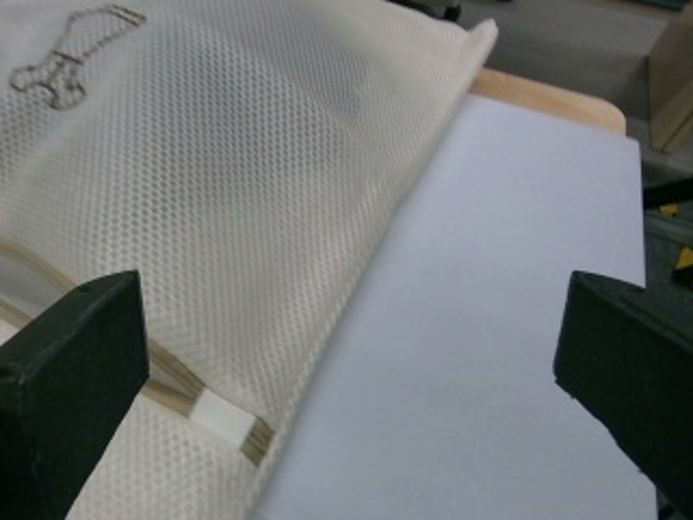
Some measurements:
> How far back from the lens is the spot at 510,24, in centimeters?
177.0 centimeters
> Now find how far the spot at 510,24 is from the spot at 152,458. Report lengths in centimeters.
196.7 centimeters
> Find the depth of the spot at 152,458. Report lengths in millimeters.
182 millimeters
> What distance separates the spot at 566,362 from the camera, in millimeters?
95 millimeters
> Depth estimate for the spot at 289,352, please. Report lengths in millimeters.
209 millimeters
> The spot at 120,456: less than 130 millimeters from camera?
Nope
